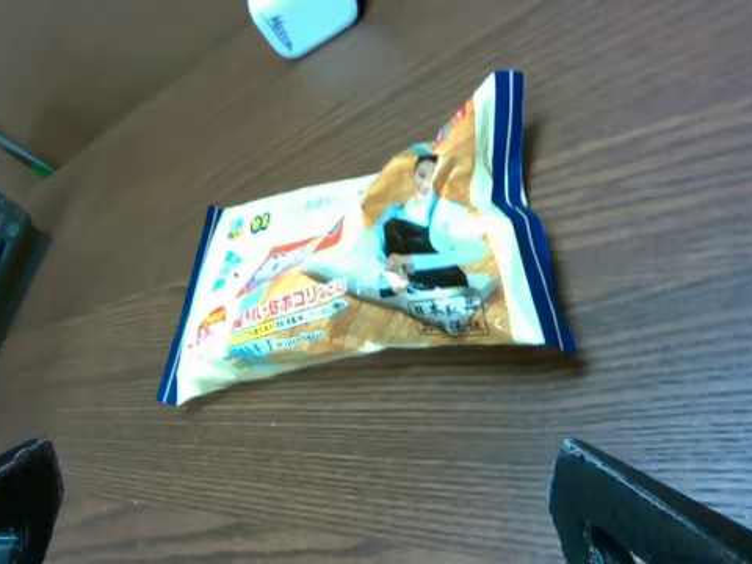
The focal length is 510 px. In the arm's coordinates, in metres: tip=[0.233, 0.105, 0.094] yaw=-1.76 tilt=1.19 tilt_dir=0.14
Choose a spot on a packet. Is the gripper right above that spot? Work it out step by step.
Packet: at (370, 273)
Spot straight below the gripper: (513, 548)
Error right in the image ~ -0.017 m
Error up in the image ~ 0.093 m
Image right, in the arm's axes = (cos(yaw), sin(yaw)) = (cos(-1.76), sin(-1.76)) = (-0.188, -0.982)
Image up, in the arm's axes = (-sin(yaw), cos(yaw)) = (0.982, -0.188)
Move = error right * image right + error up * image up = -0.017 * (-0.188, -0.982) + 0.093 * (0.982, -0.188) = (0.095, -0.001) m
New position = tip + move = (0.233, 0.105) + (0.095, -0.001) = (0.328, 0.104) m
Distance to move = sqrt(0.095**2 + (-0.001)**2) = 0.095 m
Lined up (within 0.02 m)? 0.095 >= 0.02, so no
